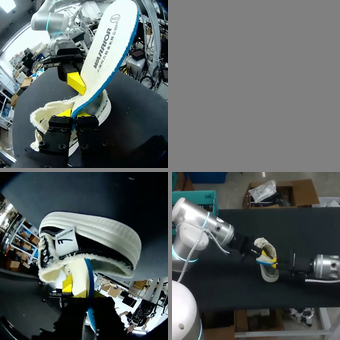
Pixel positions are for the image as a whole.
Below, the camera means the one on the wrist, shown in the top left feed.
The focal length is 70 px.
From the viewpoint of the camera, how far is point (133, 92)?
0.17 m

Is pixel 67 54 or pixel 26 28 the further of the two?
pixel 26 28

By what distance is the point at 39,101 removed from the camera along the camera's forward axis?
312 millimetres

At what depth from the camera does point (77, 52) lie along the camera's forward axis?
187 mm

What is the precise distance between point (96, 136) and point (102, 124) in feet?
0.38

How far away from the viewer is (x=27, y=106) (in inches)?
12.99

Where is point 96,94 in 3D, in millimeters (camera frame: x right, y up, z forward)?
(14, -12, 82)

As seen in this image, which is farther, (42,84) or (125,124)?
(42,84)

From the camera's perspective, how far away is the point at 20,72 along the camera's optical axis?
2989 millimetres

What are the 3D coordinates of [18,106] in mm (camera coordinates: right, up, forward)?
(-503, -186, 387)

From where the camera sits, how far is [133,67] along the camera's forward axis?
2.597 feet

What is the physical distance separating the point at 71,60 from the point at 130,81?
0.18 metres

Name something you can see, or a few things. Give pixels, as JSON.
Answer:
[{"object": "insole", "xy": [108, 45]}]

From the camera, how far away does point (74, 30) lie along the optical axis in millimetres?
1628

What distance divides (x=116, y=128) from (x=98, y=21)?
20.884 feet

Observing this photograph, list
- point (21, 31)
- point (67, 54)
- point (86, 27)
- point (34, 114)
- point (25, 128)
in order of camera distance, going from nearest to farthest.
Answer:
point (34, 114) < point (67, 54) < point (25, 128) < point (86, 27) < point (21, 31)

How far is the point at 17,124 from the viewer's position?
262 mm

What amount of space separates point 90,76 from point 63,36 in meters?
0.22
